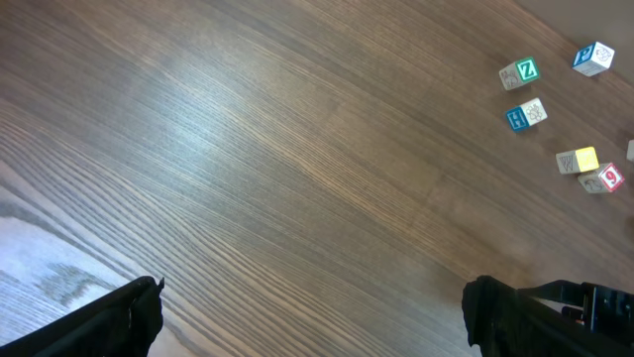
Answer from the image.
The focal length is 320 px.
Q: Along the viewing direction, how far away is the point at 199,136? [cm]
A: 38.9
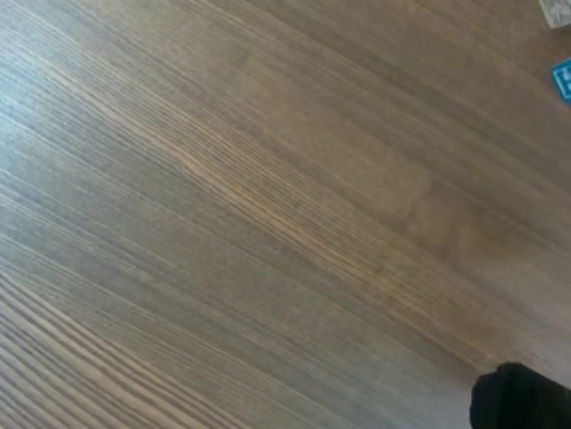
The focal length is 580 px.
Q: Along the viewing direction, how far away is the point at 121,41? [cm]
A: 38.9
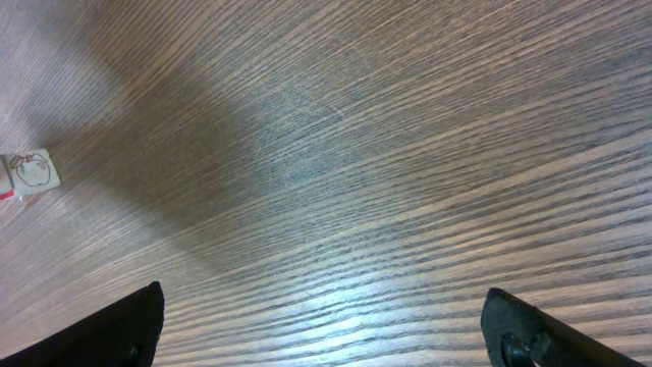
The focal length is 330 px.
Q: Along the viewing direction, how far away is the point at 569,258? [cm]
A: 12.9
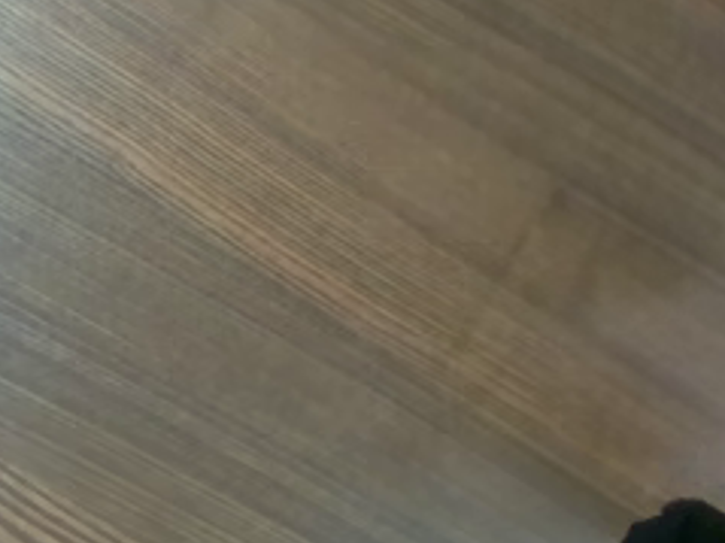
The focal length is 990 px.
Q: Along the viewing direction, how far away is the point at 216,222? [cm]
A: 40.0
